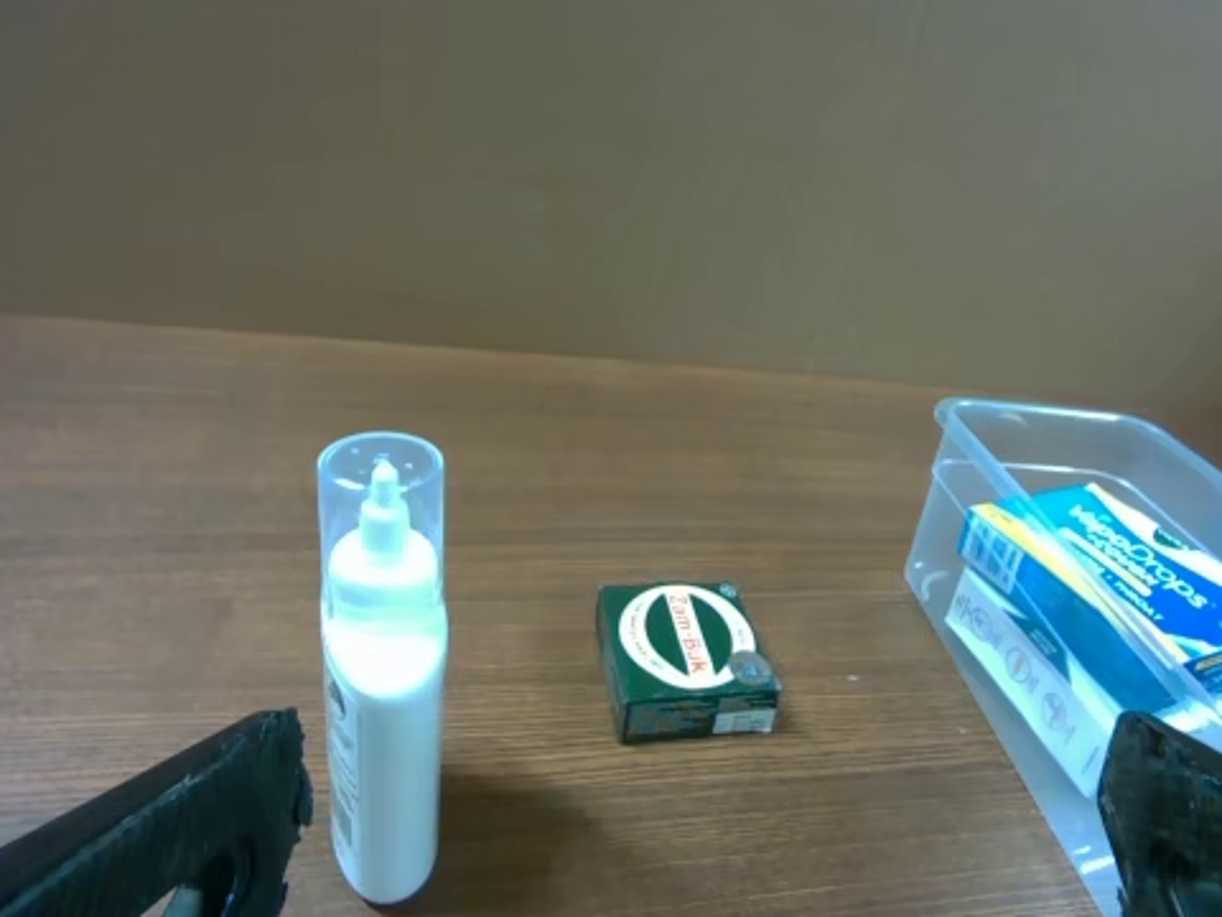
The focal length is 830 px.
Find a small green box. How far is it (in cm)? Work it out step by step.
Pixel: (693, 683)
Endpoints: (604, 665), (762, 653)
Apparent size = √((762 − 604)² + (665 − 653)²) = 158 px
Actual size ≈ 6.3 cm
Depth = focal length × actual size / apparent size = 830 × 6.3 / 158 = 33.1 cm
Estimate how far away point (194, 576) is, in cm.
35.1
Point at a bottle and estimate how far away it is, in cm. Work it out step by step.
Pixel: (378, 467)
Endpoints: (325, 669), (445, 667)
Apparent size = √((445 − 325)² + (669 − 667)²) = 120 px
Actual size ≈ 2.8 cm
Depth = focal length × actual size / apparent size = 830 × 2.8 / 120 = 19.4 cm
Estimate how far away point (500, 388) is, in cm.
54.8
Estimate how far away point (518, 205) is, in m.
0.548
